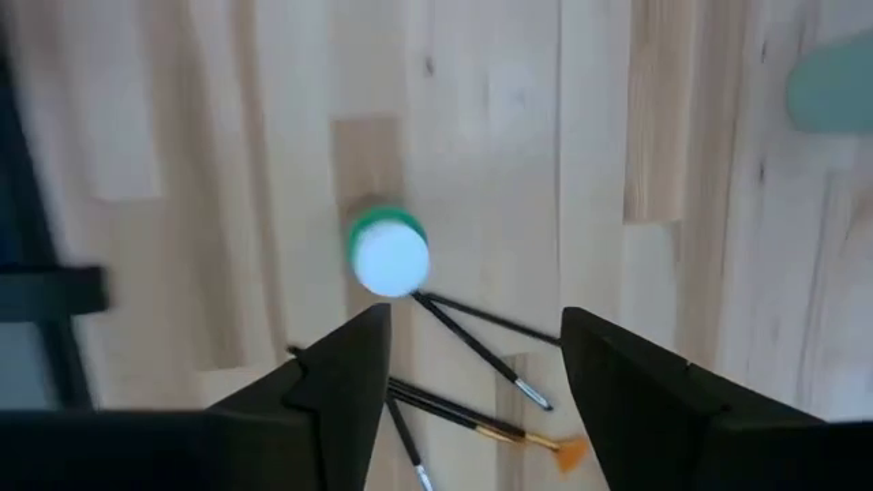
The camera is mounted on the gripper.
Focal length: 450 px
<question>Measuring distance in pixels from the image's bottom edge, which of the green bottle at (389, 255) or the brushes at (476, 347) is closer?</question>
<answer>The brushes</answer>
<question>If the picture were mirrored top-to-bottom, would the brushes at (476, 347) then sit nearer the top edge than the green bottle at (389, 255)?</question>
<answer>Yes</answer>
